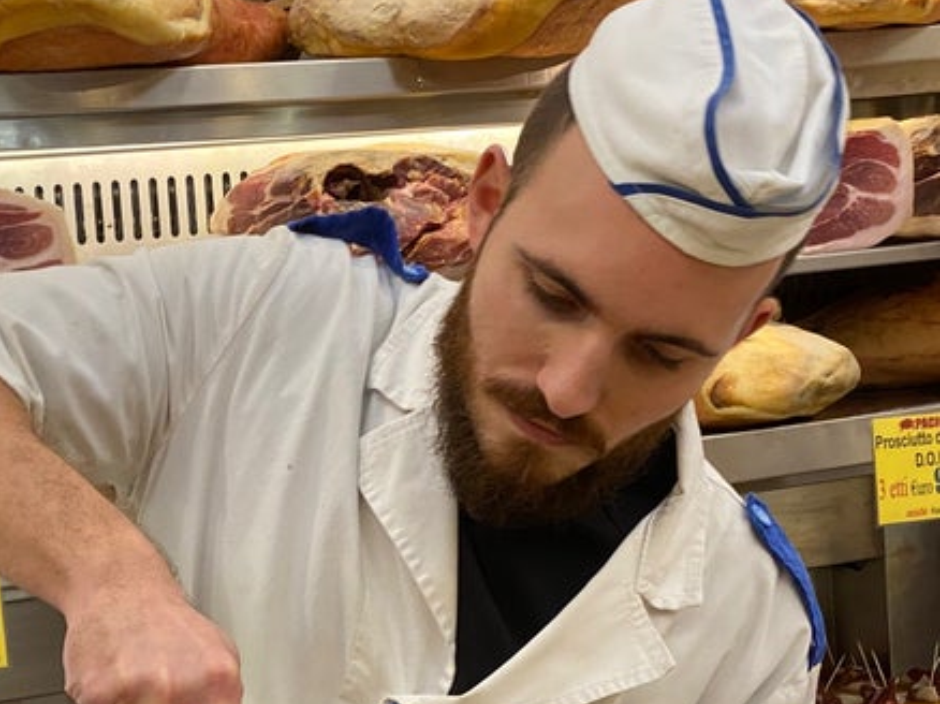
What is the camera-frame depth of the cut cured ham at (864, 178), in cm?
256.8
